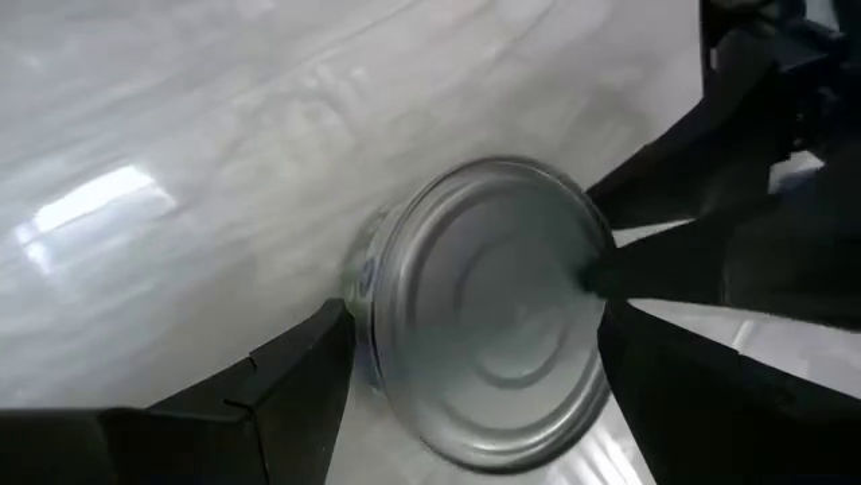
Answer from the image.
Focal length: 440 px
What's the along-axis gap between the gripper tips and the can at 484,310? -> Roughly 0.5 cm.
